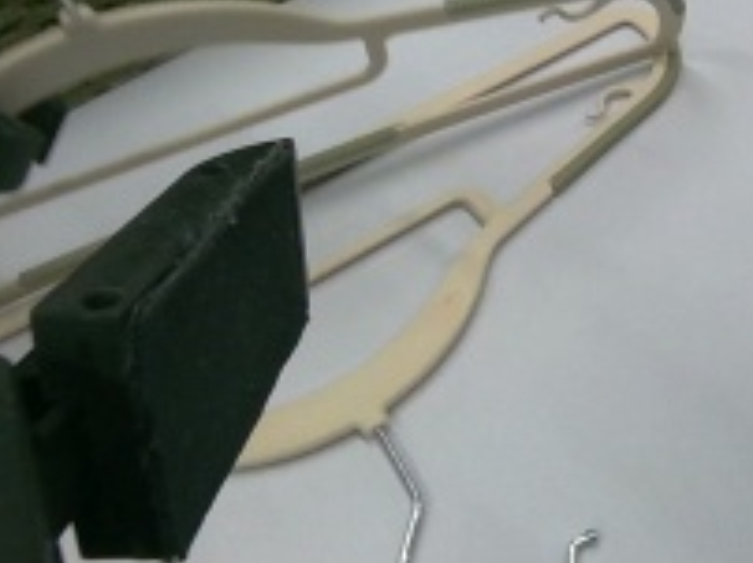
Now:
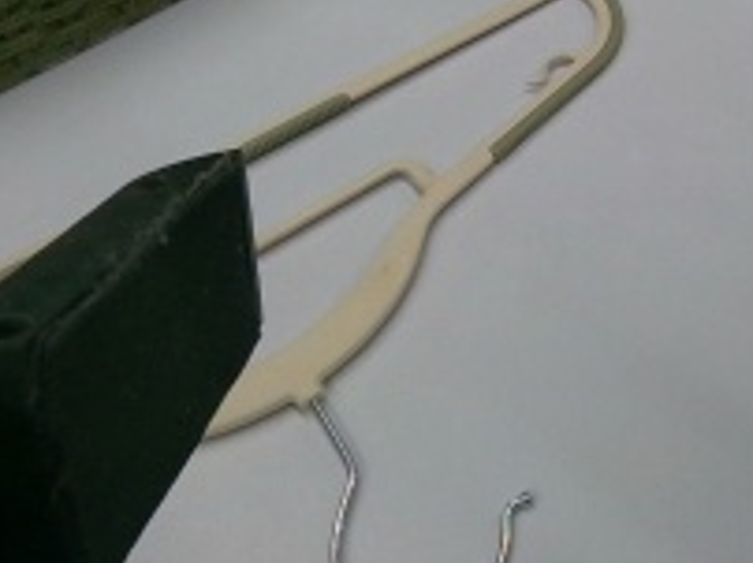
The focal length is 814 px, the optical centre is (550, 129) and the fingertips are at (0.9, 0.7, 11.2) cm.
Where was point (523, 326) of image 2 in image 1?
[584, 359]
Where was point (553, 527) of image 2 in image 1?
[612, 557]
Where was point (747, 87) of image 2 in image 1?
out of view
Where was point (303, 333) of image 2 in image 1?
[367, 360]
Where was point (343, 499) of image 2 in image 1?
[408, 529]
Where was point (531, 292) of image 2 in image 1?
[591, 326]
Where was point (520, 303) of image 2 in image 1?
[580, 337]
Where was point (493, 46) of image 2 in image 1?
[553, 77]
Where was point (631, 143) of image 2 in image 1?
[690, 178]
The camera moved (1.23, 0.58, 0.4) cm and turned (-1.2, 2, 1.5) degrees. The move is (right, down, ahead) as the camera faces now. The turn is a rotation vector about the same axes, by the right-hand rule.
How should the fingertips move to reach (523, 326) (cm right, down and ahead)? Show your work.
Match in image 1: (584, 359)
Lens distortion: small
With the camera's turn undone = (584, 359) rotated by (1.2, -2, -1.5) degrees = (561, 340)
Shift in x = 561 - 523 = 38 px
Pixels from centre = 561 - 550 = 11 px
Depth = (focal length * move right - pixels from centre * move ahead) / shift = (814 * 1.23 - 11 * 0.4) / 38 = (1001.22 - 4.4) / 38 = 996.82 / 38 = 26.2 cm
Right of the camera = (x - centre x) * depth / focal length = (523 - 550) * 26.2 / 814 = -0.9 cm
Down from the camera = (y - centre y) * depth / focal length = (326 - 129) * 26.2 / 814 = 6.3 cm
Offset = (right, down, depth) - fingertips = (-0.9, 6.3, 26.2) - (0.9, 0.7, 11.2) = (-1.8, 5.6, 15.0) cm
Between the fingers? no
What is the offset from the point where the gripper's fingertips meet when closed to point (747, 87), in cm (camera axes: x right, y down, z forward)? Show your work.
Match in image 1: out of view, so can't triangulate
Estimated depth ~ 32.8 cm
Right of the camera = (x - centre x) * depth / focal length = (747 - 550) * 32.8 / 814 = 7.9 cm
Down from the camera = (y - centre y) * depth / focal length = (87 - 129) * 32.8 / 814 = -1.7 cm
Offset = (right, down, depth) - fingertips = (7.9, -1.7, 32.8) - (0.9, 0.7, 11.2) = (7.0, -2.4, 21.6) cm
Between the fingers? no
